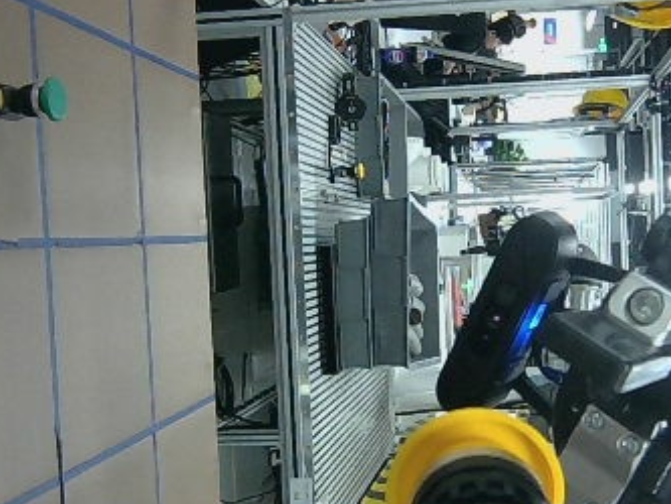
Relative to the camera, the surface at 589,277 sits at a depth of 34.8 cm.
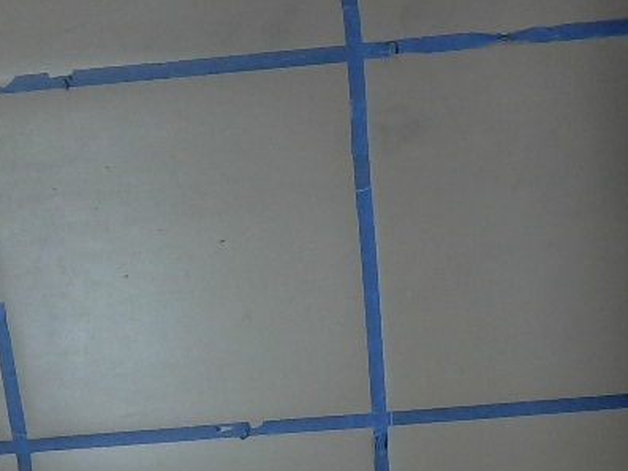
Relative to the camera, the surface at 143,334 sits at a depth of 48.7 cm.
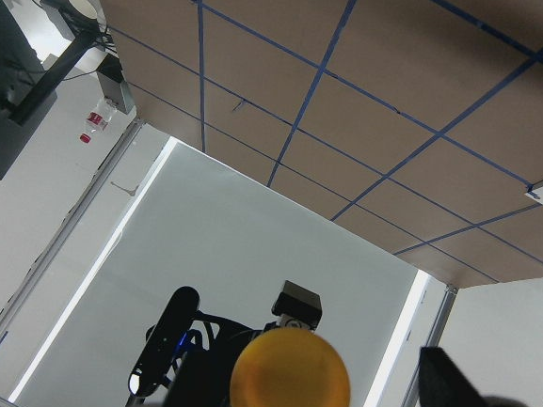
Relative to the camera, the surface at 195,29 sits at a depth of 84.1 cm.
